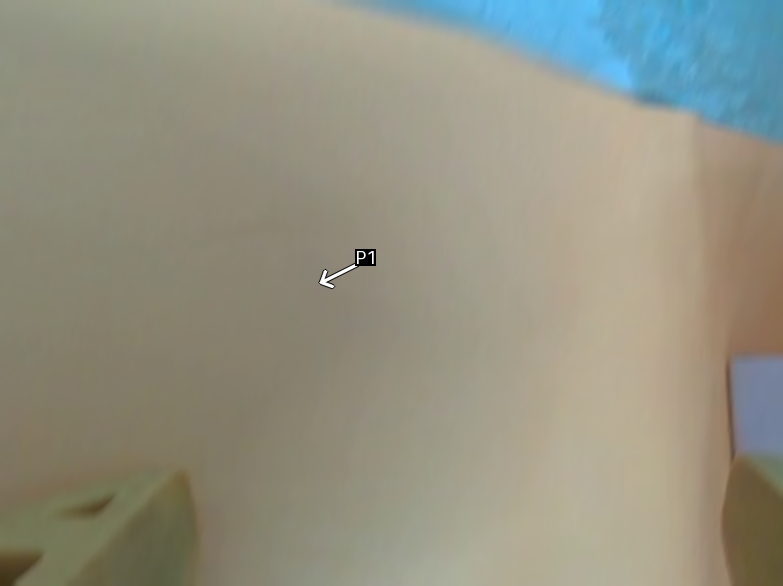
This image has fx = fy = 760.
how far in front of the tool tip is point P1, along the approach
0.051 meters ahead.
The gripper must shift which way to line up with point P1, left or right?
Left, no doubt.
